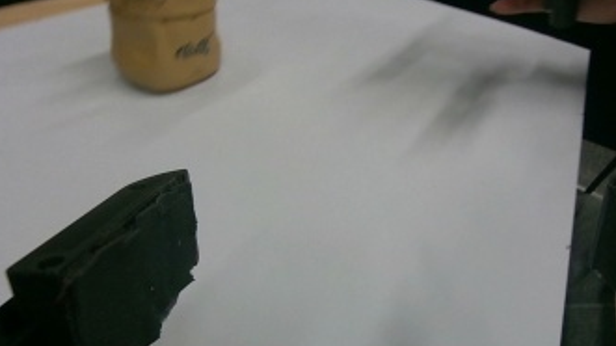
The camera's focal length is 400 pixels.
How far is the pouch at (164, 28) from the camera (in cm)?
29.0
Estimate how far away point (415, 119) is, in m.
0.340
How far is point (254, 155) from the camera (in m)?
0.275
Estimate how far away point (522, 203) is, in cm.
27.7
